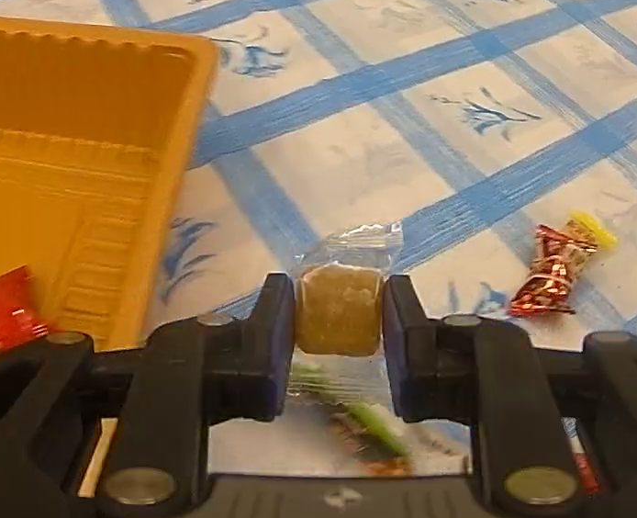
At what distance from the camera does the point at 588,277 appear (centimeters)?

35.8 cm from the camera.

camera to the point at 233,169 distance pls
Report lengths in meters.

The camera is 0.385 m from the point at 233,169.

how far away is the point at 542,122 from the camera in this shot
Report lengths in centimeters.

The camera is 43.4 cm from the point at 542,122.

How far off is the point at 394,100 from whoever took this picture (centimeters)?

It's 43.2 cm away.

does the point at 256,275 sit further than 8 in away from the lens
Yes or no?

yes

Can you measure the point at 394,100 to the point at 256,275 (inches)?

I get 6.4 in.

